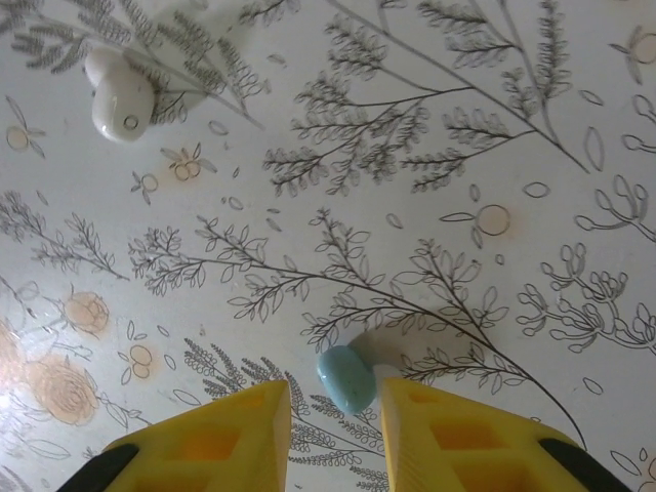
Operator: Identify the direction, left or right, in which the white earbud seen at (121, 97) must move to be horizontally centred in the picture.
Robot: right
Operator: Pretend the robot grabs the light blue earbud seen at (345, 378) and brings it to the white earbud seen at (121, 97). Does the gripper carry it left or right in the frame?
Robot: left
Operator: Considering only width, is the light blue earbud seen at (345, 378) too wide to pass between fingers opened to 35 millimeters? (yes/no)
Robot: no
